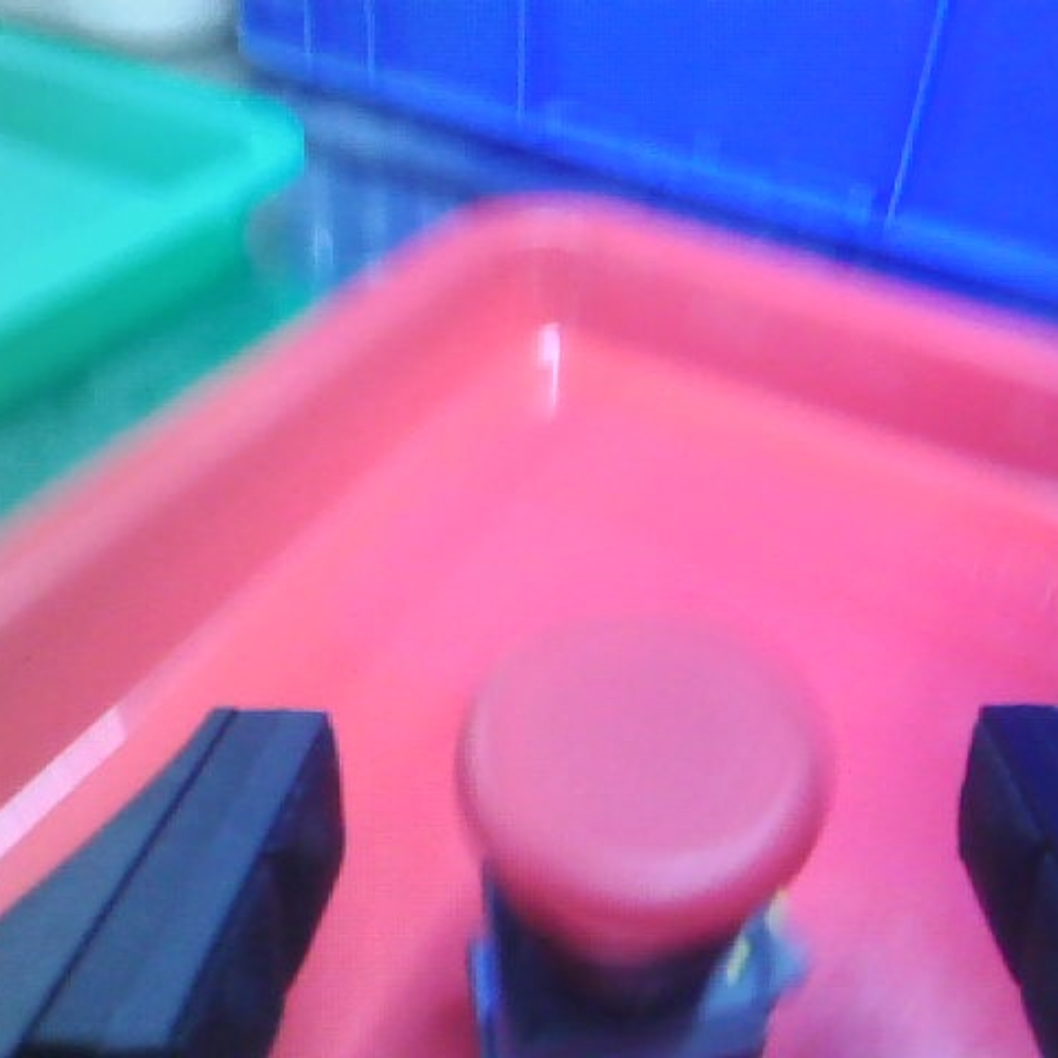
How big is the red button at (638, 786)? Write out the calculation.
Actual size ≈ 3.9 cm
Opposite edges: (477, 832), (819, 735)
Size in pixels = √((819 − 477)² + (832 − 735)²) = 355 px
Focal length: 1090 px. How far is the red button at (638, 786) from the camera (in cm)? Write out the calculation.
Depth = focal length × actual size ÷ size in pixels = 1090 × 3.9 ÷ 355 = 12.0 cm
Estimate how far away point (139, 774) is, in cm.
19.2
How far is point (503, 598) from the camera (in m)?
0.235
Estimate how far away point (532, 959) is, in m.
0.129
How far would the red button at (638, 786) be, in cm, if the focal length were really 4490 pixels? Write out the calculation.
Depth = focal length × actual size ÷ size in pixels = 4490 × 3.9 ÷ 355 = 49.3 cm
